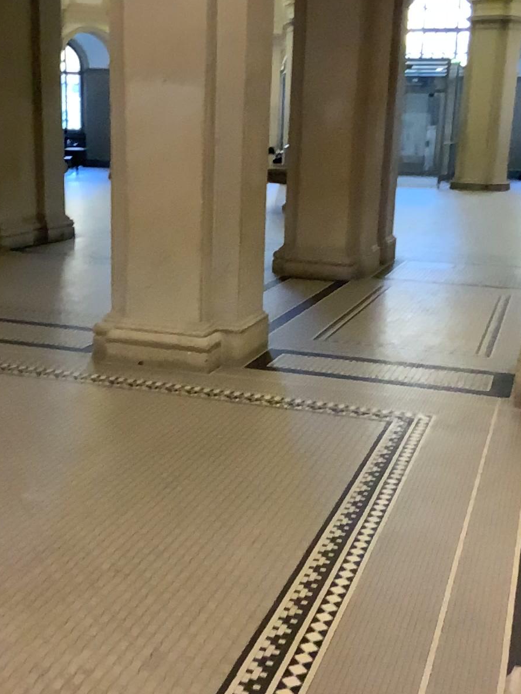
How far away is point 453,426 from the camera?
4.72m

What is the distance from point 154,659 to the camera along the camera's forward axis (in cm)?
264

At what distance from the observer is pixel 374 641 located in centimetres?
278

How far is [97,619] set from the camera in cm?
283

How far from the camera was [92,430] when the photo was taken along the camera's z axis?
4548mm

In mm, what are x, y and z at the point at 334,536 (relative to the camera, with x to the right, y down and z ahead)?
(276, 706, 3495)

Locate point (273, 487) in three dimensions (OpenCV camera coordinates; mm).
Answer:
(52, 593, 3934)

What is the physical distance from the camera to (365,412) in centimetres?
491

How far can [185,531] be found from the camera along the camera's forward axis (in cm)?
349

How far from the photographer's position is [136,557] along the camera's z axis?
3256mm

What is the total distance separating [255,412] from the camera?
490 centimetres
